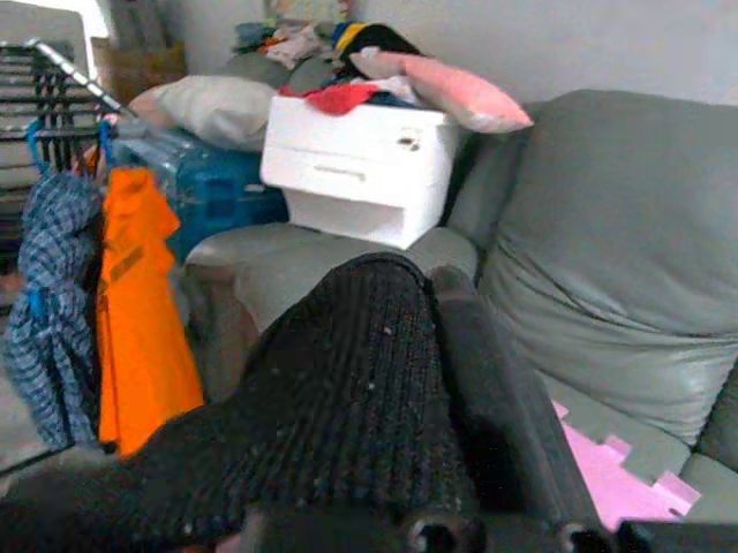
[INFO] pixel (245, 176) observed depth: 1013 mm
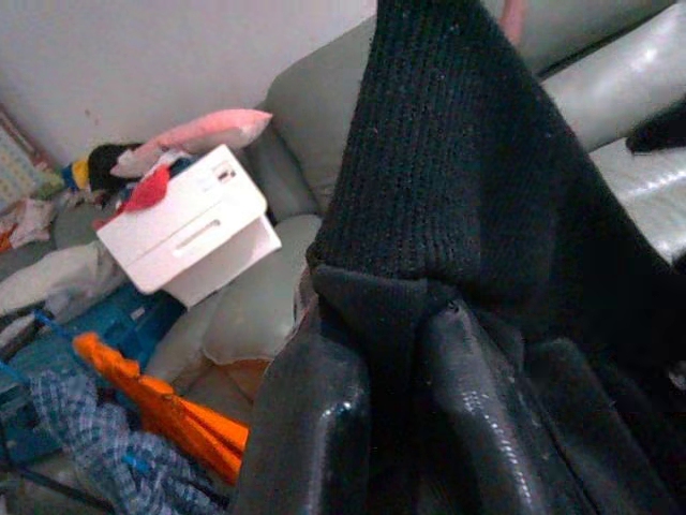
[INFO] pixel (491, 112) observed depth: 79 mm
